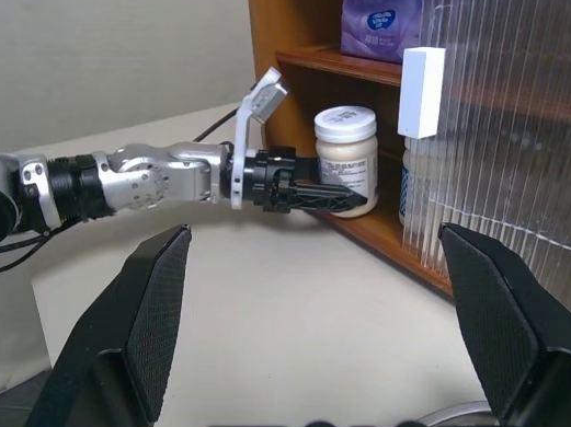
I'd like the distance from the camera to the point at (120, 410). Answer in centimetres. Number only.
7.1
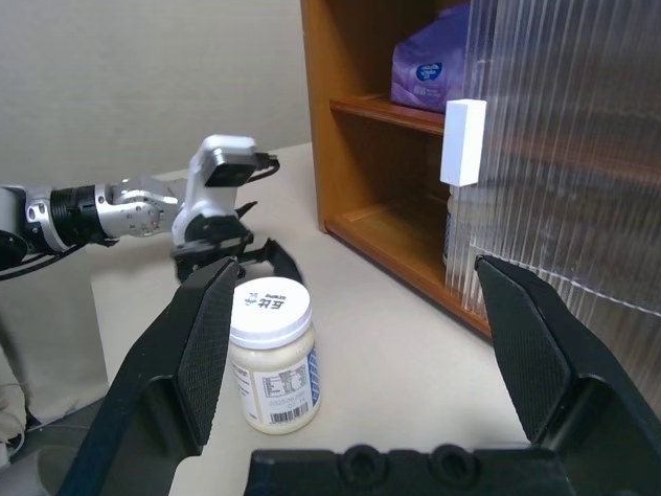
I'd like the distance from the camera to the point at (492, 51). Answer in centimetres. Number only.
25.6
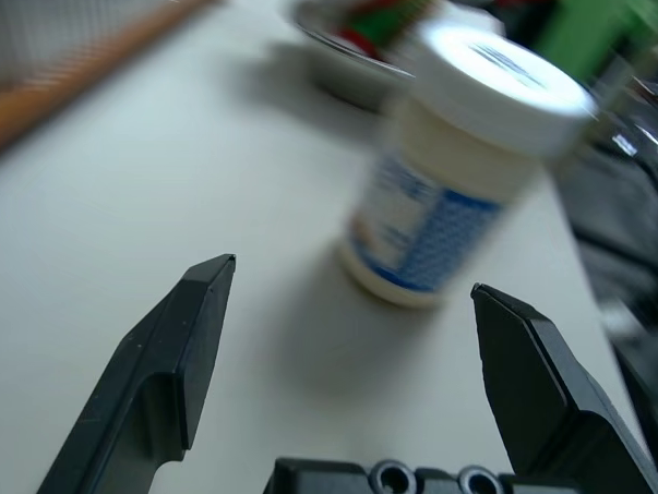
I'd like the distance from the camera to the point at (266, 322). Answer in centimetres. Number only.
17.8
